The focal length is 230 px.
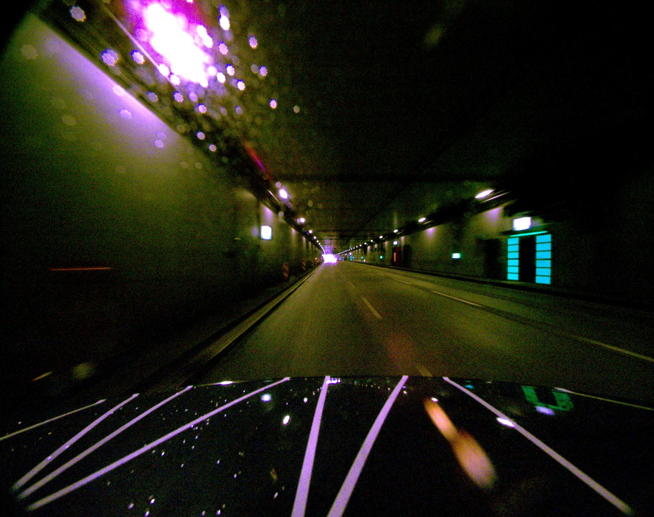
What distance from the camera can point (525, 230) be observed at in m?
10.6

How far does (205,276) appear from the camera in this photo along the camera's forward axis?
237 inches

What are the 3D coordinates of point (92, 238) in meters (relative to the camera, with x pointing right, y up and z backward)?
(-3.26, 0.31, -3.18)

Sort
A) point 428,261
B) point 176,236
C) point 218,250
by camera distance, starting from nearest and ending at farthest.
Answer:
1. point 176,236
2. point 218,250
3. point 428,261

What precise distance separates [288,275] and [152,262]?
13.4m

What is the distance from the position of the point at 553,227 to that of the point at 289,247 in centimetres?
1520

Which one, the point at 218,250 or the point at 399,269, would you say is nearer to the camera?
the point at 218,250

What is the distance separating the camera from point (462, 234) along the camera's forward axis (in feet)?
52.9

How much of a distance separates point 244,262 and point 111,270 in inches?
206

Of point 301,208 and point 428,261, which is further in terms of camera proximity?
point 428,261

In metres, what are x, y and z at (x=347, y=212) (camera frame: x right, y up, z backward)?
(1.50, 3.80, -18.01)

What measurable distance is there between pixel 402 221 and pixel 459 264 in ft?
26.3

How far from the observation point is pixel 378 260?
45072mm

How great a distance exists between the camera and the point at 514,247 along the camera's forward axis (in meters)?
11.6

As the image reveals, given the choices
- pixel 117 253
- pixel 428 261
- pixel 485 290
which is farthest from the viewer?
pixel 428 261

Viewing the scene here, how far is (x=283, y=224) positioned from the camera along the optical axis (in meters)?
16.0

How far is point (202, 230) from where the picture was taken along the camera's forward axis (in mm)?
5887

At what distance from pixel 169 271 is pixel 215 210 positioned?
2.46m

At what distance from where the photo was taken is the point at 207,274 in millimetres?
6145

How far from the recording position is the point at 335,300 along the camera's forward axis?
931cm

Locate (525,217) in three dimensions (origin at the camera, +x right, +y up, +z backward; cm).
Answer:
(903, 198, -1053)

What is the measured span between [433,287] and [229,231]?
9.44 metres

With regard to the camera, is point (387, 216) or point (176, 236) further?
point (387, 216)
